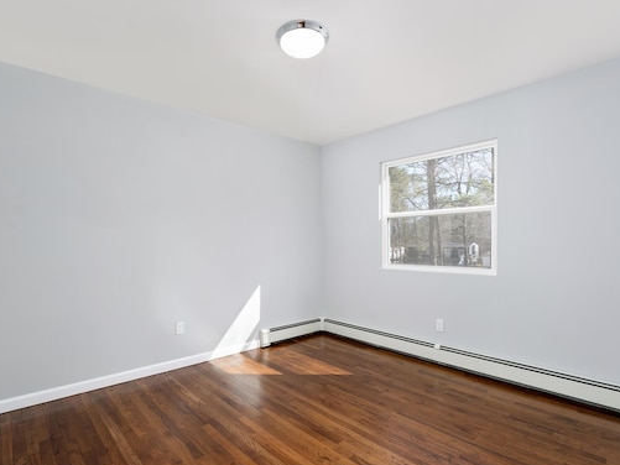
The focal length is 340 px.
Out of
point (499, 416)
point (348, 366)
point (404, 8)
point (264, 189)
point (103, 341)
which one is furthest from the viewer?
point (264, 189)

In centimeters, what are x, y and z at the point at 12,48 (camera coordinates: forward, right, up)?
(220, -197, 121)

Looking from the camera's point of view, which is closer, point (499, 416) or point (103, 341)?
point (499, 416)

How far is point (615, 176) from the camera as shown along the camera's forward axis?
246 cm

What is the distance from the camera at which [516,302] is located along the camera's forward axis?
2878mm

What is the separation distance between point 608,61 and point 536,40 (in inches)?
28.5

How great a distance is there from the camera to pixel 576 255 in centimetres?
260

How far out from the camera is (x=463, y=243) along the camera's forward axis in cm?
330

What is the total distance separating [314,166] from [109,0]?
299 centimetres

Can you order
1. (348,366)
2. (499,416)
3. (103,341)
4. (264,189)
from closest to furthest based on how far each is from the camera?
(499,416) → (103,341) → (348,366) → (264,189)

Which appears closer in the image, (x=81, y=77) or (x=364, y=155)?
(x=81, y=77)

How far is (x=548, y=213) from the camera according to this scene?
2739mm

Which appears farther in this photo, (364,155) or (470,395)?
(364,155)

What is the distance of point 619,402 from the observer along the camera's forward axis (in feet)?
7.71

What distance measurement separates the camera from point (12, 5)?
183cm

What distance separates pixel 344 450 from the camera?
192 cm

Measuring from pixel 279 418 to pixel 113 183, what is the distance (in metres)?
2.32

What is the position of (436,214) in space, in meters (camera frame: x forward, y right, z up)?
(3.52, 1.30, 0.18)

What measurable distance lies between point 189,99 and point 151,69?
1.77ft

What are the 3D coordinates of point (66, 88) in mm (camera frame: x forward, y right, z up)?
(2625, -1924, 1133)

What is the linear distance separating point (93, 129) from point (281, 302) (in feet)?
8.56

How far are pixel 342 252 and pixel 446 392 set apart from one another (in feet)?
6.73

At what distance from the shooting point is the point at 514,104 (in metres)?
2.93
